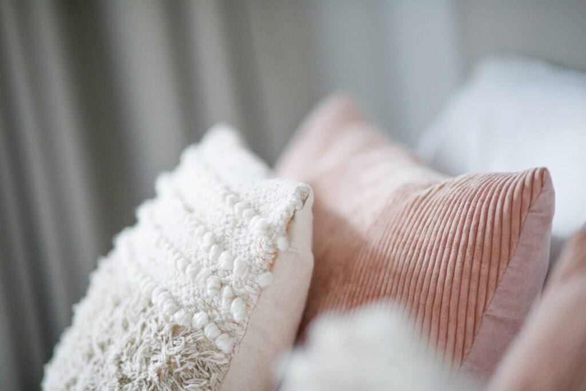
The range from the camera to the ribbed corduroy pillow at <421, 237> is 660 millimeters.
